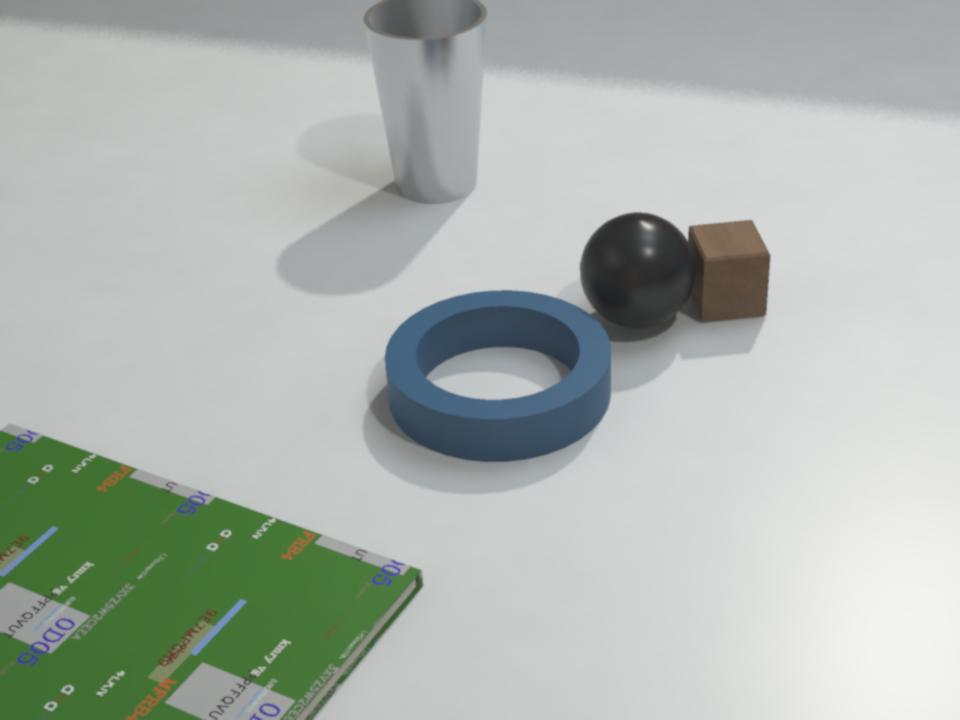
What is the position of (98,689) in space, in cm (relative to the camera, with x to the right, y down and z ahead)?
(-14.1, 12.2, 58.7)

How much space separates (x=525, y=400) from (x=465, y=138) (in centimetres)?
22.9

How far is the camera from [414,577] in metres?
0.630

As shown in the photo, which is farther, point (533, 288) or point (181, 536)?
point (533, 288)

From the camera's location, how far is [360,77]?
104.1cm

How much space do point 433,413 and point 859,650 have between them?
0.689 feet

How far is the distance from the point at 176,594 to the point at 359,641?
8.0cm

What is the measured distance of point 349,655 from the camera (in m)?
0.597

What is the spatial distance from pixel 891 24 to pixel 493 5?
0.277m

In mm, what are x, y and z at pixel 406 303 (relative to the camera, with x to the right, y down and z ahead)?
(-38, -29, 813)

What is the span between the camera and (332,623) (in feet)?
2.002

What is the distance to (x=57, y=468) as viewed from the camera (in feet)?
2.287

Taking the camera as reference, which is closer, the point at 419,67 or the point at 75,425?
the point at 75,425

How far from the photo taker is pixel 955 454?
694 mm

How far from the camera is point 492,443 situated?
0.697m

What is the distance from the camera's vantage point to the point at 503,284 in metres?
0.824

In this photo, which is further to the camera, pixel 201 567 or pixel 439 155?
pixel 439 155
